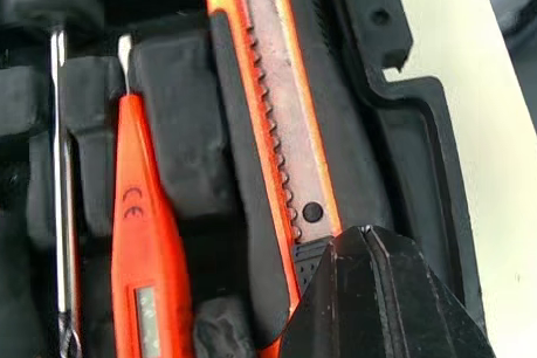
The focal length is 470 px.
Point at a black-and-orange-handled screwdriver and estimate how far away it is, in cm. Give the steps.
Position in the image: (153, 317)
Endpoints: (112, 269), (185, 265)
Size in the image = sqrt((185 - 112)^2 + (269 - 265)^2) = 73 px
Real size: about 1.7 cm
Distance = focal length * real size / size in the image = 470 * 1.7 / 73 = 10.9 cm
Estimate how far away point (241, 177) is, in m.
0.114
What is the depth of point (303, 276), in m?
0.108
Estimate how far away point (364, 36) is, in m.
0.113
